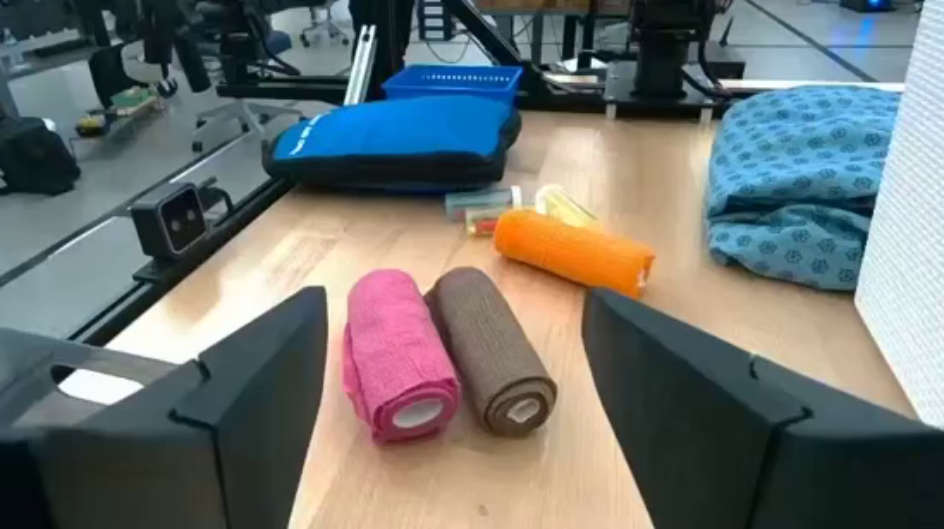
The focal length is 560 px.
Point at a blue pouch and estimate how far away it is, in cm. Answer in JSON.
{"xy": [425, 143], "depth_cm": 49.4}
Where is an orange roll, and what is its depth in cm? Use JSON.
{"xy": [597, 260], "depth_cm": 36.2}
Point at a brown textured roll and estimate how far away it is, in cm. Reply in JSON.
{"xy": [509, 385], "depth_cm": 26.2}
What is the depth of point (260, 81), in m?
0.87
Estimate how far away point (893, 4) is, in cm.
453.0
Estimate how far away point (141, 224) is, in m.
0.41
